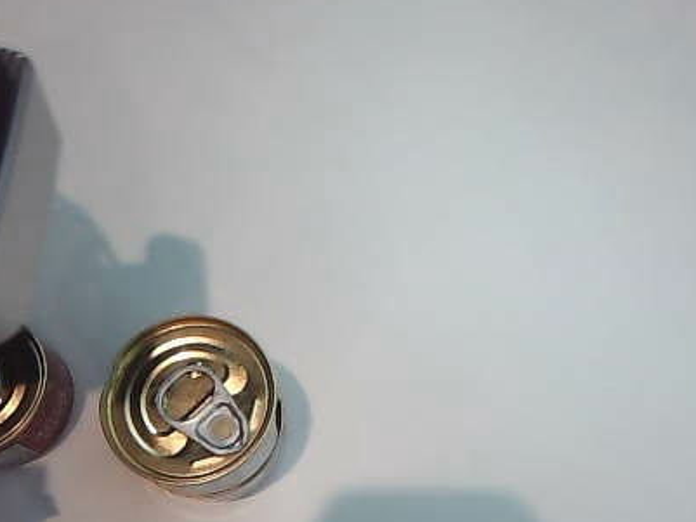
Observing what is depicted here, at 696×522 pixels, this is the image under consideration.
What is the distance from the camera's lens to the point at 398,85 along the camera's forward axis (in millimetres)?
377

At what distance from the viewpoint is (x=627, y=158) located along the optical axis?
367 millimetres

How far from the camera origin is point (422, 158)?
1.192 ft

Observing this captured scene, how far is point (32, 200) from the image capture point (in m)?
0.17

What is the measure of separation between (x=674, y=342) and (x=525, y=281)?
0.228 feet

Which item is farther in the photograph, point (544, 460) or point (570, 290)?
point (570, 290)

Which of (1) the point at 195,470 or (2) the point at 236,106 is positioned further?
(2) the point at 236,106

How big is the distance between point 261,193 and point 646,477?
0.668ft

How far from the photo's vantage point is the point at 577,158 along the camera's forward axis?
0.37m

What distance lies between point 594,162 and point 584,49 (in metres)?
0.06

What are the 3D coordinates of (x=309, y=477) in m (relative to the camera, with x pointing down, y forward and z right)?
(0.086, 0.311, -0.015)

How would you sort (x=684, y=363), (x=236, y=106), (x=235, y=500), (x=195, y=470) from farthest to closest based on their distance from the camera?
(x=236, y=106)
(x=684, y=363)
(x=235, y=500)
(x=195, y=470)

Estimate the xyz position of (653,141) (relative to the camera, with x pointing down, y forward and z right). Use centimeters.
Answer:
(-5.7, 37.1, 14.5)

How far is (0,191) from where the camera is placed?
0.16 metres

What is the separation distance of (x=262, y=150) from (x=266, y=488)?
0.15 m

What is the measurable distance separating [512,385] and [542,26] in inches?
7.17

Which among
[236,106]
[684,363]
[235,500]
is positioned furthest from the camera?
[236,106]

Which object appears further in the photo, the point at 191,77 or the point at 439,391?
the point at 191,77

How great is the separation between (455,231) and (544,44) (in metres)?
0.11

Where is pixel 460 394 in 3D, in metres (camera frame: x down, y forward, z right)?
(0.056, 0.325, 0.047)

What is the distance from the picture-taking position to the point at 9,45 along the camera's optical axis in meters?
0.38

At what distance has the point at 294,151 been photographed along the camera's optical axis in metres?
0.36

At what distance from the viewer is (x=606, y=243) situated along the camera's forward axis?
1.153 feet
